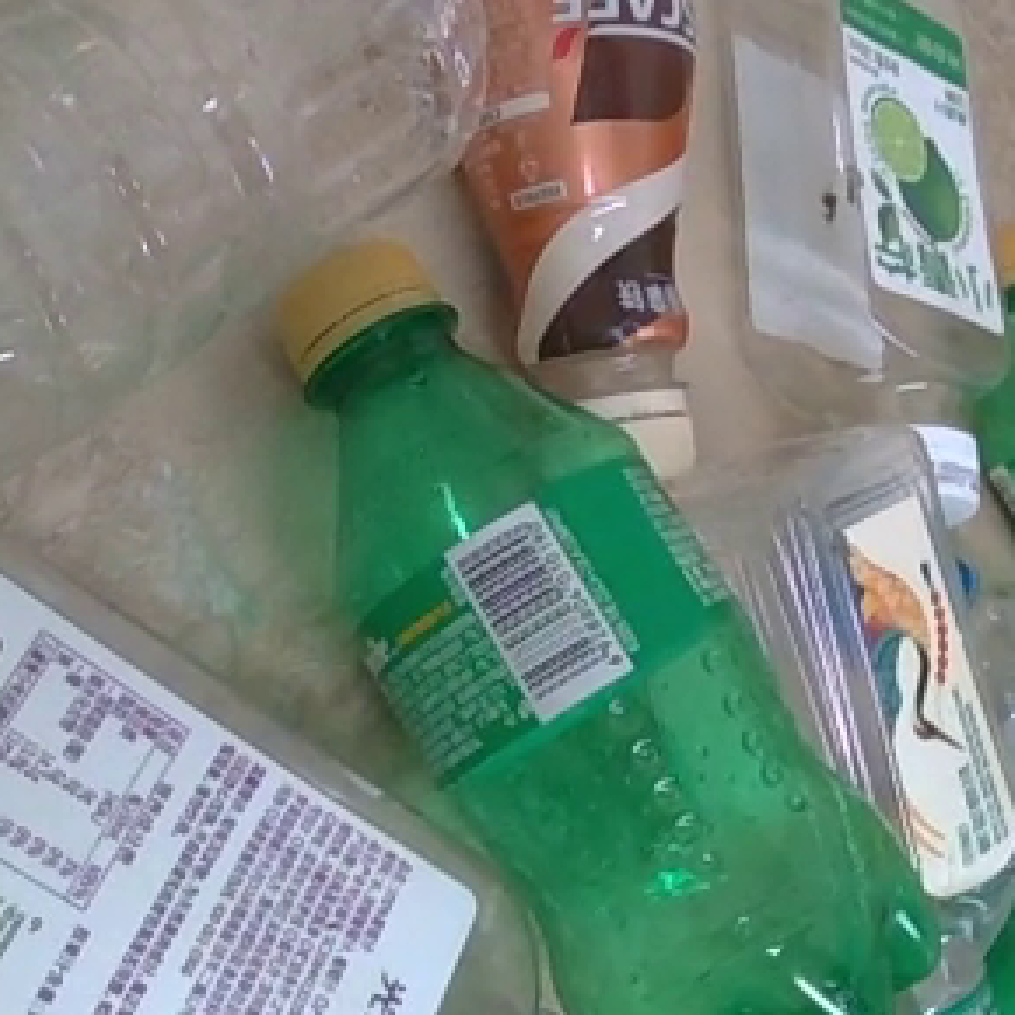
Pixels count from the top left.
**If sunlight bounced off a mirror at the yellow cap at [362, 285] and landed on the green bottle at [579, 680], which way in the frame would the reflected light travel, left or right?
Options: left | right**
right

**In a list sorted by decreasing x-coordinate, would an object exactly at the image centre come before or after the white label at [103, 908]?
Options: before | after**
before

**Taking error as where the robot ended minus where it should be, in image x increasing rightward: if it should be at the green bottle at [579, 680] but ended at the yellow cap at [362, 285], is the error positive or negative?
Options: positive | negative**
negative

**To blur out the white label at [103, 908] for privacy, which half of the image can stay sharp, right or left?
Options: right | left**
right

